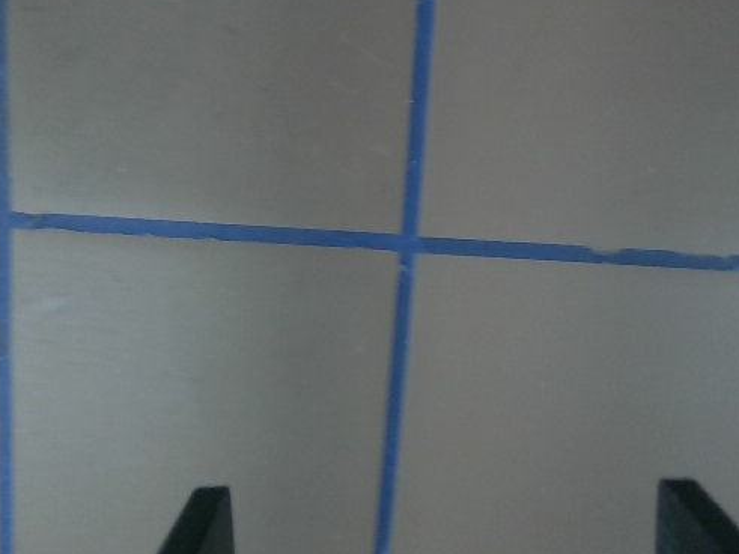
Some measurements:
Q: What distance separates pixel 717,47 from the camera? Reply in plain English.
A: That's 14.9 inches.
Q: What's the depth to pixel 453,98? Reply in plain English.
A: It's about 15.4 inches away.
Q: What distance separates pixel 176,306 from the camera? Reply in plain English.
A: Roughly 16.6 inches.
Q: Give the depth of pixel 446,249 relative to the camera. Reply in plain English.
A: Maybe 16.1 inches.
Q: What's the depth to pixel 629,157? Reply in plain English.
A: Maybe 15.5 inches.
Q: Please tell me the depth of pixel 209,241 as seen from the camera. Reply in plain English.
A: It's roughly 16.2 inches from the lens.
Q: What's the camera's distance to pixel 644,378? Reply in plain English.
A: 16.5 inches.
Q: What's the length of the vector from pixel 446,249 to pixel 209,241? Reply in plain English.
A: Around 5.5 inches.
